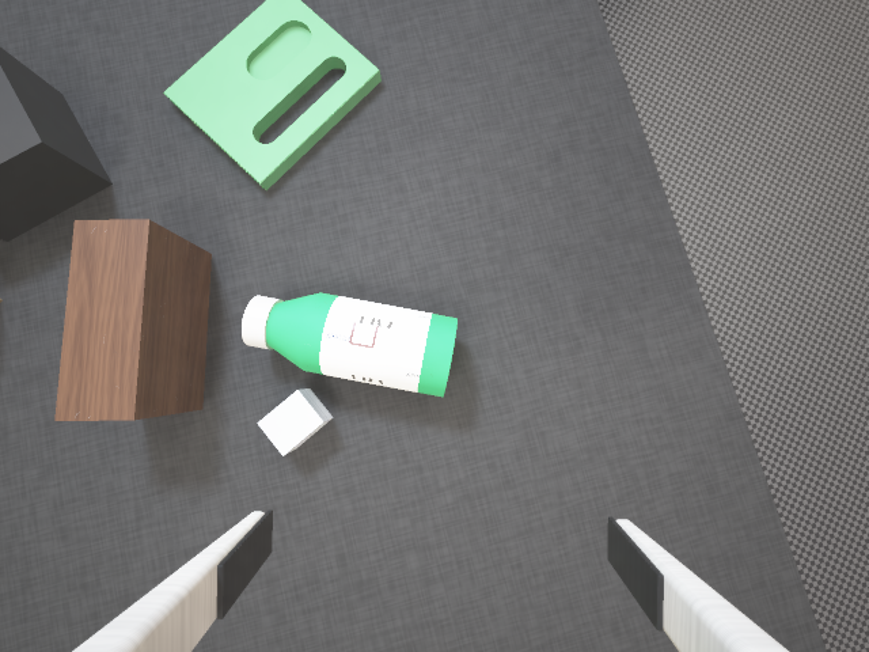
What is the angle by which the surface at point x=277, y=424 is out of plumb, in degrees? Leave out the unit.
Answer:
90
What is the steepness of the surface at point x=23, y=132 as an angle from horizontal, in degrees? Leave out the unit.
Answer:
0
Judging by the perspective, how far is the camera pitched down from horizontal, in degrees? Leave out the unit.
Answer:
83
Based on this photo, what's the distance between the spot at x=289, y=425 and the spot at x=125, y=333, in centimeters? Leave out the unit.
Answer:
9
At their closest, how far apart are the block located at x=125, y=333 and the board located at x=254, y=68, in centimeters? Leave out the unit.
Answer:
6
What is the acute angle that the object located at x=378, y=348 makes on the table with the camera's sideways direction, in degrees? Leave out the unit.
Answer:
11
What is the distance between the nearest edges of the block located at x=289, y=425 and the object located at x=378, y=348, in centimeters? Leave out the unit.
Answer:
1
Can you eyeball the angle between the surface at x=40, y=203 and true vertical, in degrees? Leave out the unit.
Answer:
0
